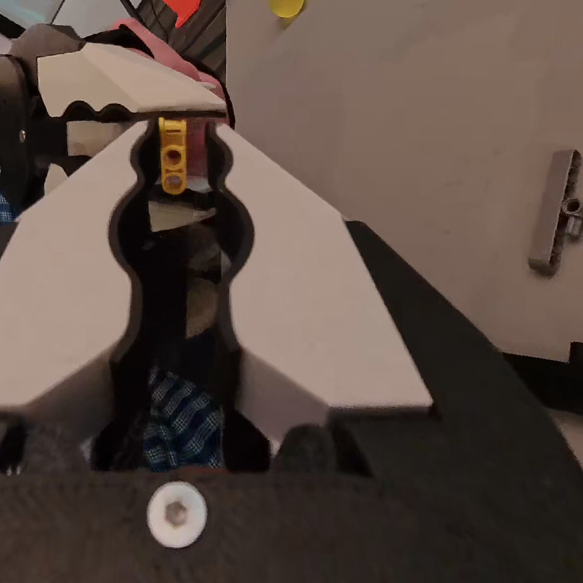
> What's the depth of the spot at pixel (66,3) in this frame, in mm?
The spot at pixel (66,3) appears at a camera distance of 3963 mm.
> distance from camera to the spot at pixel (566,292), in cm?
The depth of the spot at pixel (566,292) is 23.1 cm.
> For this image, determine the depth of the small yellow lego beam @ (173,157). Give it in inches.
The camera is separated from the small yellow lego beam @ (173,157) by 5.5 in.
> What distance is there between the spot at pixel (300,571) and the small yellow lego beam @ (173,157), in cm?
The actual distance between the spot at pixel (300,571) and the small yellow lego beam @ (173,157) is close to 11.2 cm.
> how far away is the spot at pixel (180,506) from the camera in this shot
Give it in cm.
The distance from the camera to the spot at pixel (180,506) is 5.7 cm.
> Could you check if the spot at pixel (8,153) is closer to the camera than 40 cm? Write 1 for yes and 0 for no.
1
